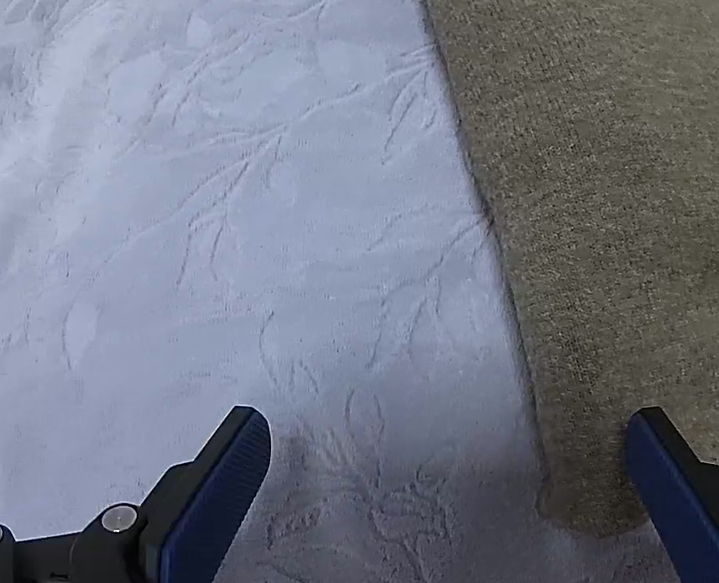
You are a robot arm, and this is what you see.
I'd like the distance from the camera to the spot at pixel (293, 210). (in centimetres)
16.8 cm
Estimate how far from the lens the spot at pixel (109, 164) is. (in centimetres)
17.8 cm
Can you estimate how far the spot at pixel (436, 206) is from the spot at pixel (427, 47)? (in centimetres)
6.5 cm
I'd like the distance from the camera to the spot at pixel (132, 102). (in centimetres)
18.3 cm
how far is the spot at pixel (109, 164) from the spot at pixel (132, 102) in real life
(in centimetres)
2.7 cm
